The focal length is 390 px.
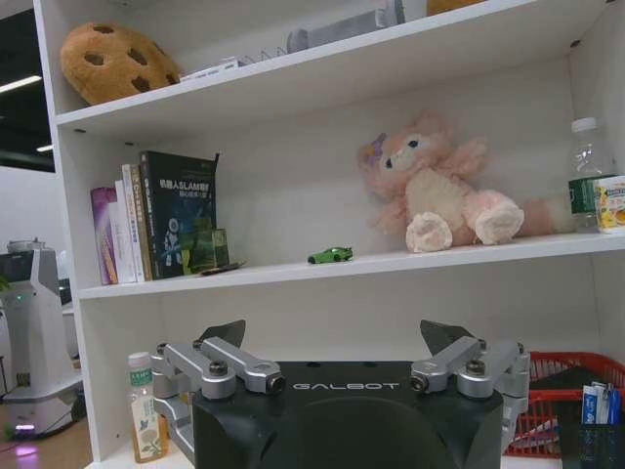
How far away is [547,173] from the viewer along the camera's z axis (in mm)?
727

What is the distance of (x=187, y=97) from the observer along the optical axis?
2.257ft

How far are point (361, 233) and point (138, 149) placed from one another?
1.957ft

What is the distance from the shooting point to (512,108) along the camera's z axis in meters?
0.74

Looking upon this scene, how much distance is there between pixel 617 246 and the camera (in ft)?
1.63

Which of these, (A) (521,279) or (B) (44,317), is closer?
(A) (521,279)

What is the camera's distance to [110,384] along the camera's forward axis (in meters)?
0.80

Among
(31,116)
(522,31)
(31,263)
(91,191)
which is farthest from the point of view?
(31,116)

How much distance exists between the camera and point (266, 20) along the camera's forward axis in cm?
86.9

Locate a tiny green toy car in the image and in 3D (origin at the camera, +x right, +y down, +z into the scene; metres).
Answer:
[329, 254], at (0.029, 0.027, 0.659)

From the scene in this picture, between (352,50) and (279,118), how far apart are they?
0.32 metres

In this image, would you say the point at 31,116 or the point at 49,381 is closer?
the point at 49,381

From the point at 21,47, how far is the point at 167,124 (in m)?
4.85

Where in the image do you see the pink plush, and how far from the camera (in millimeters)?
[435, 191], 676 millimeters

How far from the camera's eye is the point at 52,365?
266.5 centimetres

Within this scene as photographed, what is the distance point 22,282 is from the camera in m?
2.59

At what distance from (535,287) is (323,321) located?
1.439ft

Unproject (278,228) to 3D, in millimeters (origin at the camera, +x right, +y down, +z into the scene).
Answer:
(-78, -24, 885)

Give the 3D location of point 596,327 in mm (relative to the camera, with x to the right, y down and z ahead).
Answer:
(536, 169, 716)
